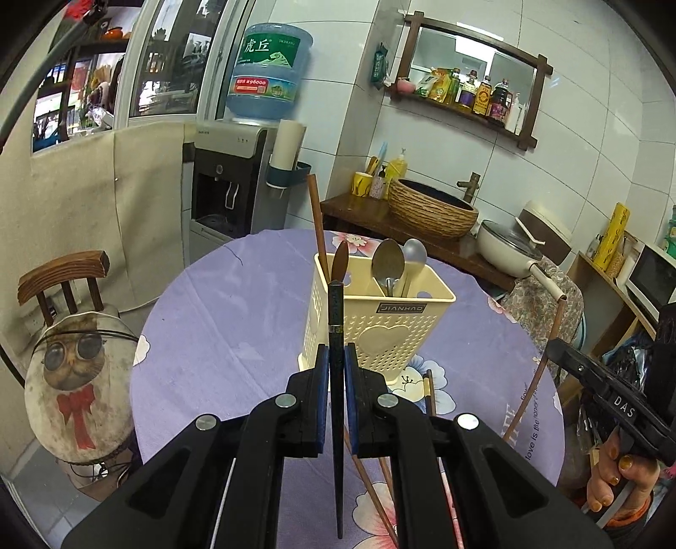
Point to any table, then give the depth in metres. (220, 321), 0.348 m
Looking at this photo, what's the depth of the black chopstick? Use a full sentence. The estimated depth of the black chopstick from the camera is 0.114 m.
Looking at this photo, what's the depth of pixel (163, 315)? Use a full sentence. The camera sees pixel (163, 315) at a depth of 0.321 m.
